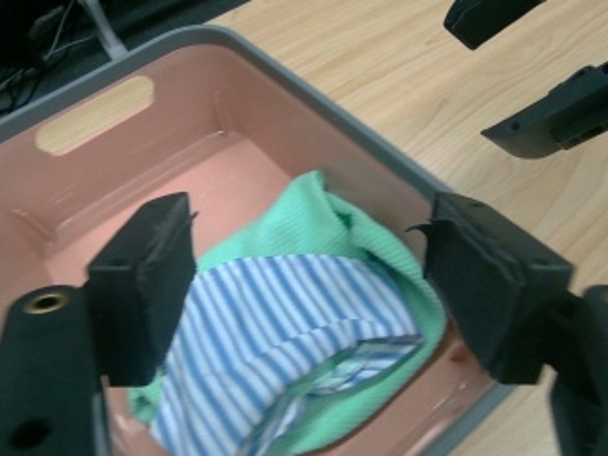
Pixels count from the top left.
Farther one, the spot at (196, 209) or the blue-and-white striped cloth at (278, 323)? the spot at (196, 209)
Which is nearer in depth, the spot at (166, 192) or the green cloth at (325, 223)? the green cloth at (325, 223)
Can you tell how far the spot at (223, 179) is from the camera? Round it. 12 inches
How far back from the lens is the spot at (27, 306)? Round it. 3 inches
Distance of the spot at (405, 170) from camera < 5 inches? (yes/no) no
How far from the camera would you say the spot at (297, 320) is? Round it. 8 inches
